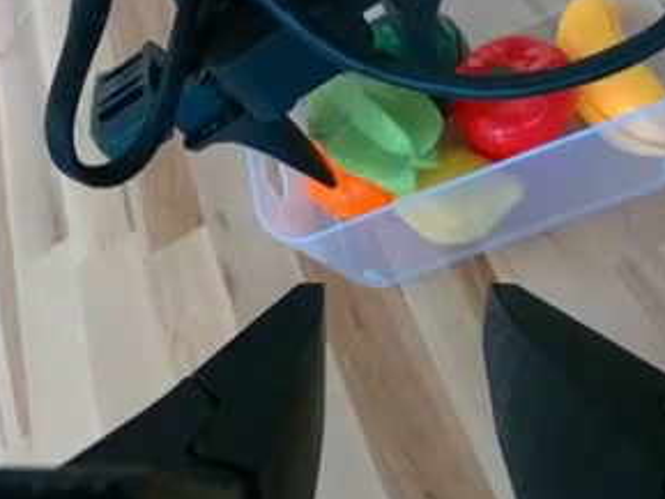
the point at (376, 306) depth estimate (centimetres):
36.7
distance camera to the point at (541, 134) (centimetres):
31.9
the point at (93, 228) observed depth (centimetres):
46.3
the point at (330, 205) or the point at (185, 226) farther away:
point at (185, 226)
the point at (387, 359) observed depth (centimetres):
35.4
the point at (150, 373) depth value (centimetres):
40.4
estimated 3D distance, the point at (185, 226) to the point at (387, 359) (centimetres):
15.2
